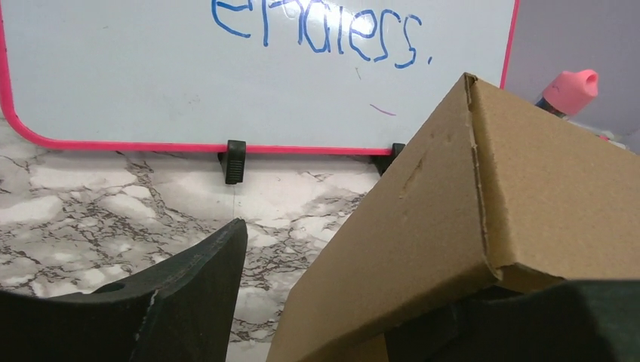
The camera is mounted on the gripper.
The horizontal direction the cardboard near (500, 205) must move in the image to reach the whiteboard near (292, 75) is left.
The depth of the cardboard near (500, 205) relative to the whiteboard near (292, 75), from the camera's perspective: closer.
